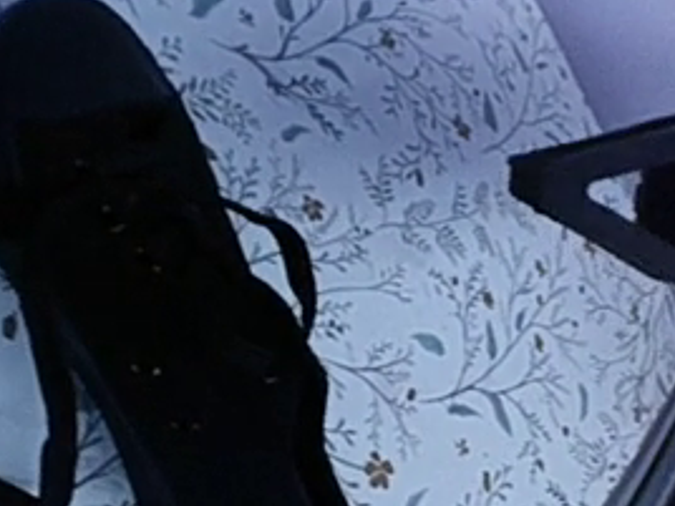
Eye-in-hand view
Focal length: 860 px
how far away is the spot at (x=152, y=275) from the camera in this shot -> Its depth is about 26.2cm.
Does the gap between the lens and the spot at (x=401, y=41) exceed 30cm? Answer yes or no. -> yes
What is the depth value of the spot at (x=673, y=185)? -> 29.3cm, roughly.
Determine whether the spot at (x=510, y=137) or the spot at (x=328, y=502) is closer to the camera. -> Going with the spot at (x=328, y=502).
